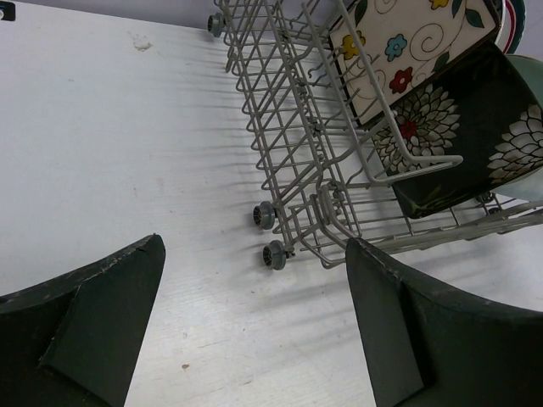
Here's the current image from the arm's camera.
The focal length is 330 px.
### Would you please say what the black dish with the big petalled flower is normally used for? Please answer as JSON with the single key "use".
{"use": "serving or holding food"}

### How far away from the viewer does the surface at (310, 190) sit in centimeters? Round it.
47 centimetres

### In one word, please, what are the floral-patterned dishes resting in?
Rack

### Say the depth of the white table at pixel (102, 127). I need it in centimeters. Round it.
40 centimetres

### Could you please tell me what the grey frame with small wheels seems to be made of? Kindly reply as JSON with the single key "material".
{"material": "coated metal wire"}

